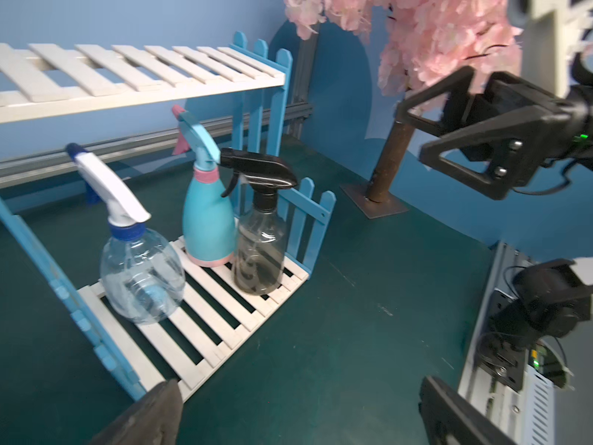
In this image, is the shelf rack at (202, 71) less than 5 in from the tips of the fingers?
Nope
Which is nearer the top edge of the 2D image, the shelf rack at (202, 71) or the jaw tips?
The shelf rack at (202, 71)
